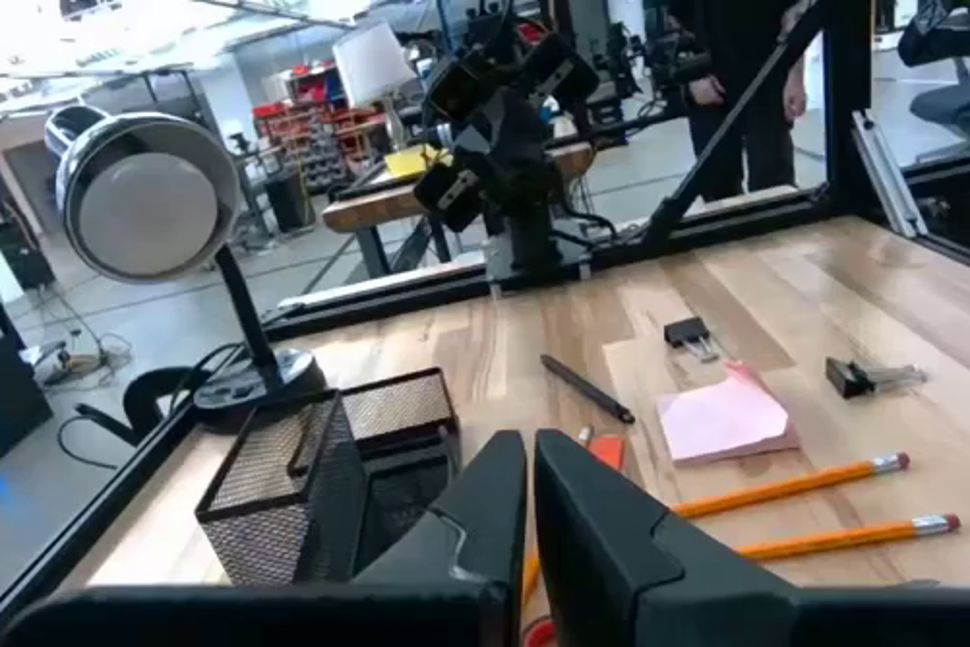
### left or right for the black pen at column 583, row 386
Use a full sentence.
The black pen at column 583, row 386 is positioned to the gripper's right.

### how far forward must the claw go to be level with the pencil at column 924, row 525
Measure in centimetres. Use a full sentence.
The remaining forward travel before the fingers are even with the pencil at column 924, row 525 is 15.0 centimetres.

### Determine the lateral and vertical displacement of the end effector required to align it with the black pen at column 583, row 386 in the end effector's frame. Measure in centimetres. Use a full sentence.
The in-plane displacement from the gripper axis to the black pen at column 583, row 386 amounts to 6.7 centimetres to the right and 13.4 centimetres down.

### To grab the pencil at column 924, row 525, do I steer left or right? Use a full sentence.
Measured against the claw, the pencil at column 924, row 525 lies right.

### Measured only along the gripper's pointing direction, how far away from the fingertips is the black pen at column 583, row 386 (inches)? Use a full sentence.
Along the gripper's pointing direction, the black pen at column 583, row 386 lies ahead of the fingertips by 13.9 inches.

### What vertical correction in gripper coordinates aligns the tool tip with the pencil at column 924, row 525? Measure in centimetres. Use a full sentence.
The up/down offset of the pencil at column 924, row 525 from the tool axis, in the end effector's frame, is 11.9 centimetres down.

